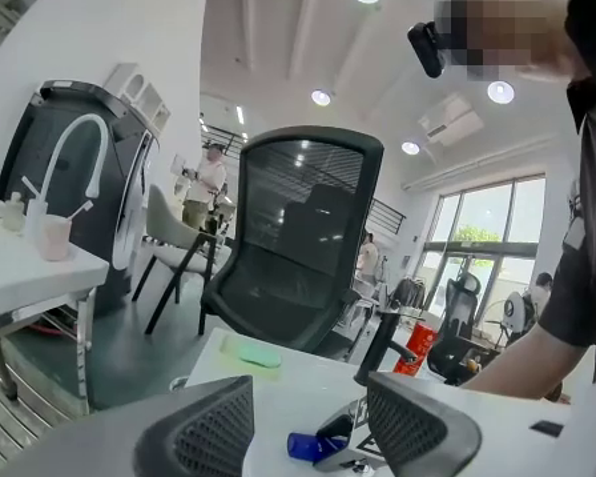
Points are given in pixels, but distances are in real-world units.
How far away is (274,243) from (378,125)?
6823 millimetres

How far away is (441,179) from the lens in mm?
5379

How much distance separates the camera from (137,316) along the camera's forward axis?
988 millimetres

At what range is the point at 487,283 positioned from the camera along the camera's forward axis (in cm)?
321.0

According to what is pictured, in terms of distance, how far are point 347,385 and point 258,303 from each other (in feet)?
1.103

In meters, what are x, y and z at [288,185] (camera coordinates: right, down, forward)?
(-0.027, -0.142, 0.547)

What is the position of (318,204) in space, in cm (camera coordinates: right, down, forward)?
(4.9, -8.3, 49.3)

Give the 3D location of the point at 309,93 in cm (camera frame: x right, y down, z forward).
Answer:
(29.5, -457.9, 590.1)

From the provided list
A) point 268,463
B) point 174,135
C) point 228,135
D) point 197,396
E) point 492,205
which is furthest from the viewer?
point 228,135

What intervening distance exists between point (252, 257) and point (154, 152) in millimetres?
963

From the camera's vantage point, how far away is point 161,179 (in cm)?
281.6

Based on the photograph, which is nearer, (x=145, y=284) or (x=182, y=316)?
(x=182, y=316)

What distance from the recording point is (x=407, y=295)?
481.3cm

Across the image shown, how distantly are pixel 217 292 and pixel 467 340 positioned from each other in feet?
4.715

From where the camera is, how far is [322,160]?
46.4 cm

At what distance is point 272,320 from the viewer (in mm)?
505

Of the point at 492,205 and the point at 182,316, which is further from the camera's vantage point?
the point at 492,205

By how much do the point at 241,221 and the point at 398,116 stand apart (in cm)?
637.8

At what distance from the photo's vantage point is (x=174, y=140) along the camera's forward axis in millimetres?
2853

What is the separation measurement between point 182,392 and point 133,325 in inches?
49.81

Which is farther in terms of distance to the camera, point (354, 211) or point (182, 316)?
point (182, 316)

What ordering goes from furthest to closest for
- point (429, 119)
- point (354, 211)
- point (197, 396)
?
1. point (429, 119)
2. point (354, 211)
3. point (197, 396)

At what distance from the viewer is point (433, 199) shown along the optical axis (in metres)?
5.805
